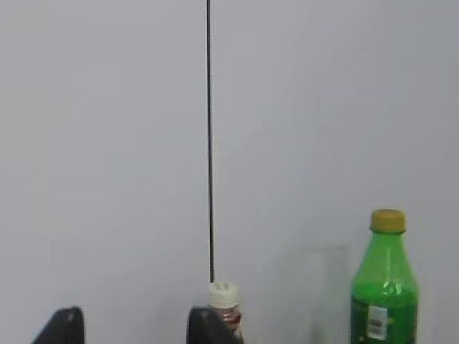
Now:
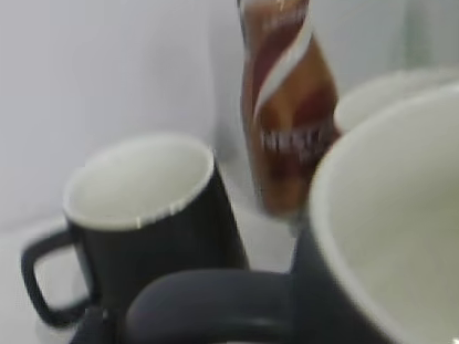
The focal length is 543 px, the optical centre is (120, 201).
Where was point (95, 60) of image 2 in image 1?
[123, 307]
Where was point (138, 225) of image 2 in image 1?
out of view
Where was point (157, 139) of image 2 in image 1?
out of view
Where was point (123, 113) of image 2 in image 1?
[130, 341]
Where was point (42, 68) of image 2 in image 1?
[91, 303]
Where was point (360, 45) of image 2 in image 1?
[282, 342]
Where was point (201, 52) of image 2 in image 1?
[186, 319]
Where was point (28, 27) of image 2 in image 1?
[91, 280]
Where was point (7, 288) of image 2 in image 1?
out of view
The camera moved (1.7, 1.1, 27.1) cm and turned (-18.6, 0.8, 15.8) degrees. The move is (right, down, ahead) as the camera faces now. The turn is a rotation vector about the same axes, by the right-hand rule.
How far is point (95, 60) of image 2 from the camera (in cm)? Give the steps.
In image 1: (123, 307)
Lens distortion: small
Corrected for the turn = (123, 307) rotated by (18.6, -0.8, -15.8) degrees = (120, 127)
Shift in y = 127 - 60 = 67 px
Pixels from centre = 127 - 201 = -74 px
Depth = (focal length × move down - pixels from centre × move ahead) / shift = (543 × 1.1 - (-74) × 27.1) / 67 = (597.3 - (-2005.4)) / 67 = 2602.7 / 67 = 38.8 cm
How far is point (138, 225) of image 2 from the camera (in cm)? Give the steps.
In image 1: out of view, so can't triangulate
Estimated depth ≈ 24.3 cm
